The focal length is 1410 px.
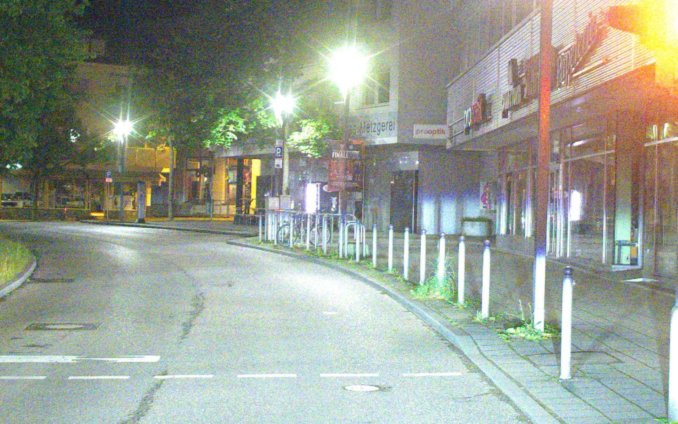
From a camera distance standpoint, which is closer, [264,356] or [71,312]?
[264,356]

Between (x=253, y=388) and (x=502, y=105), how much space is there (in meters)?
22.5

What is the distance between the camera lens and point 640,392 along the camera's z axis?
35.0ft

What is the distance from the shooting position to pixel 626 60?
65.2 ft

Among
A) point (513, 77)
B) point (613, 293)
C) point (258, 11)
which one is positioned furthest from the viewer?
point (258, 11)

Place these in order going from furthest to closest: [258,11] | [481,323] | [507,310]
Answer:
[258,11] → [507,310] → [481,323]

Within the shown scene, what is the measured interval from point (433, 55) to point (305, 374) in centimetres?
3939

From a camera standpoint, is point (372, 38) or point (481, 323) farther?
point (372, 38)

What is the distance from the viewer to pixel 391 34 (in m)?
52.2

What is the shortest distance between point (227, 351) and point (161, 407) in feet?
11.7

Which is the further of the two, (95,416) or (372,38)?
(372,38)

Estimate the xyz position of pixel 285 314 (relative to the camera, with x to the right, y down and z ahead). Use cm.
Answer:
(-69, 131, 1825)

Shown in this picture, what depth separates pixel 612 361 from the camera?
12.6 m

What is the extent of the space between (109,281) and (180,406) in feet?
50.0

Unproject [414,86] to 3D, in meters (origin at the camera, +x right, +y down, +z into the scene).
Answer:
(2.71, -4.48, 50.60)

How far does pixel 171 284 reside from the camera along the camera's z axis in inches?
957

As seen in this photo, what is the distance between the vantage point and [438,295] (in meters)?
20.1

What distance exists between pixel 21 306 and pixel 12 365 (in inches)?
270

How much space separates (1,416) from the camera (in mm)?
9906

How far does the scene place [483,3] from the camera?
125 ft

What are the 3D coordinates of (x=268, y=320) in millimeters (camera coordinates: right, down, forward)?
(-876, 1337, 17533)

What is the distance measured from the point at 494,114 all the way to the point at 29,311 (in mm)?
16776

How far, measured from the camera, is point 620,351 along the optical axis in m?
13.4
